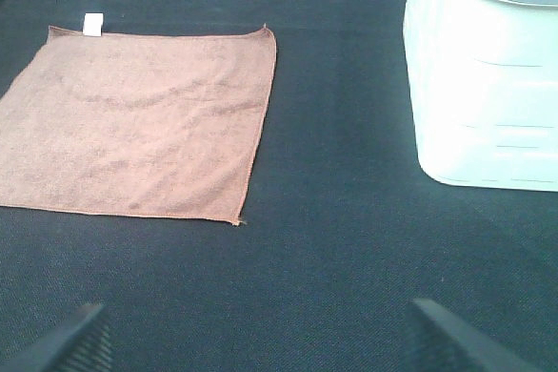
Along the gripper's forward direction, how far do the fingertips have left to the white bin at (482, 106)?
287 mm.
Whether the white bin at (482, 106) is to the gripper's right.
yes
